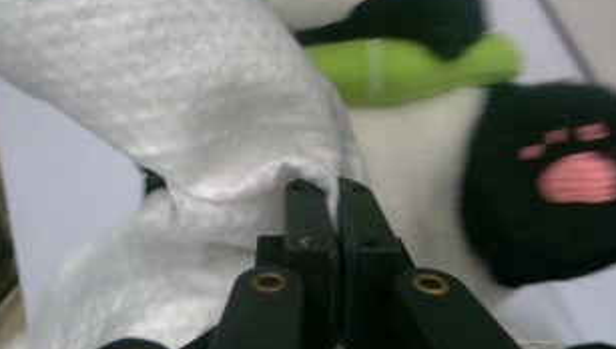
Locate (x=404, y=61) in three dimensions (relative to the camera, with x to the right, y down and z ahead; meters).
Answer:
(0.027, -0.031, 0.123)

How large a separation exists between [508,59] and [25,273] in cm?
22.2

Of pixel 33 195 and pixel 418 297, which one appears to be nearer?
pixel 418 297

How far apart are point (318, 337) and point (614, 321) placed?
0.205 m

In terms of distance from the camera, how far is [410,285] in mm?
69

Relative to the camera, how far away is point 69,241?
0.688ft

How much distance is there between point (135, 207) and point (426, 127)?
163mm

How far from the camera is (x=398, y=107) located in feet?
0.367

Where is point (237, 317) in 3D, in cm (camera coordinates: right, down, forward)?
(-1.0, 2.0, 6.0)

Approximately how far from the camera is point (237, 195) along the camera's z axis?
4.00 inches

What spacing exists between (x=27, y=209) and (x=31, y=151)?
1.29 inches

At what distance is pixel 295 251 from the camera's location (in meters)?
0.075

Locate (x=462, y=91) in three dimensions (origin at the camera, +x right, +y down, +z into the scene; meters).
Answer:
(0.044, -0.024, 0.127)

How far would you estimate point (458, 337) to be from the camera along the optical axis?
5.8cm

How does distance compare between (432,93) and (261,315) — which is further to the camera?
(432,93)

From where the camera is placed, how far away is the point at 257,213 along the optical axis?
10.3 centimetres

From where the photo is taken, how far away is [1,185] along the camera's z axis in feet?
1.078

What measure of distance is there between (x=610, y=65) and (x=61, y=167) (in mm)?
304

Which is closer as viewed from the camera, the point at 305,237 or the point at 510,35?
the point at 305,237

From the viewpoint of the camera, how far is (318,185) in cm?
10.1

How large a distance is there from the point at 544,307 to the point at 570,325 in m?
0.014

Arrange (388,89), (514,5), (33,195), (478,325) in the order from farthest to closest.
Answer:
(514,5)
(33,195)
(388,89)
(478,325)

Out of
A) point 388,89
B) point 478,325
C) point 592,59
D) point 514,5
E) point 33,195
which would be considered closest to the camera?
point 478,325
